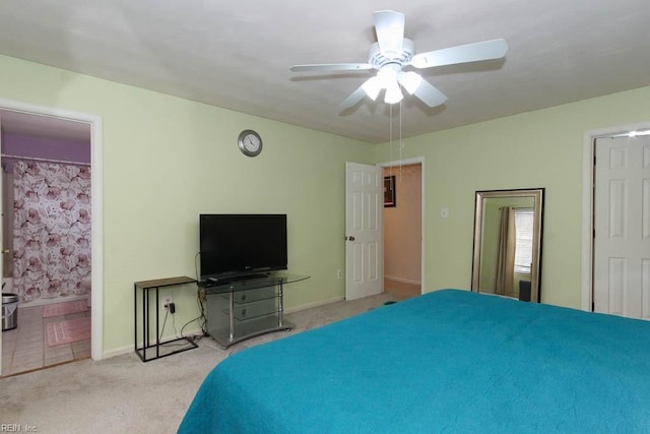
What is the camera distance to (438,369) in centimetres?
125

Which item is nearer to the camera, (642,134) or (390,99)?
(390,99)

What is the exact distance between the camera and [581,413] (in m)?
0.99

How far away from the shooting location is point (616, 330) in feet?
5.56

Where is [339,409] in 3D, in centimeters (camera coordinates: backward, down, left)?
(-101, 58, -4)

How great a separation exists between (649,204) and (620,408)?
300 centimetres

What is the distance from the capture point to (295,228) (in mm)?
4270

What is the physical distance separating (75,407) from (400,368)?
7.17 ft

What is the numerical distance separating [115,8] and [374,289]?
437cm

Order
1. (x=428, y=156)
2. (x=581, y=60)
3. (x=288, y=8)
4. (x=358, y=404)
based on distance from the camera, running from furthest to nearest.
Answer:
1. (x=428, y=156)
2. (x=581, y=60)
3. (x=288, y=8)
4. (x=358, y=404)

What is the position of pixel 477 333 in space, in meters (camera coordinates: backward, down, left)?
(-1.63, 0.57, -0.74)

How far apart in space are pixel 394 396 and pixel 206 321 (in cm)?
280

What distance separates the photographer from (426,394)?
42.4 inches

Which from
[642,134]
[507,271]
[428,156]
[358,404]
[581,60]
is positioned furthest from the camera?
[428,156]

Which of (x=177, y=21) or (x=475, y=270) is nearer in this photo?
(x=177, y=21)

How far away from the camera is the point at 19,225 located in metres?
4.47

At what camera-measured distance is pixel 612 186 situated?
325 centimetres

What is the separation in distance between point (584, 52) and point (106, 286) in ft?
13.6

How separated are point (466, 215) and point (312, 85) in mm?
2561

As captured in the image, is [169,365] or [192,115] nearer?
[169,365]

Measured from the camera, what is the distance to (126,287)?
300 centimetres

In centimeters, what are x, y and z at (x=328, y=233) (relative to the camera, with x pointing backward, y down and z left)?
(-466, 23, -5)

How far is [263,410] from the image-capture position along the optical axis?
1060 millimetres
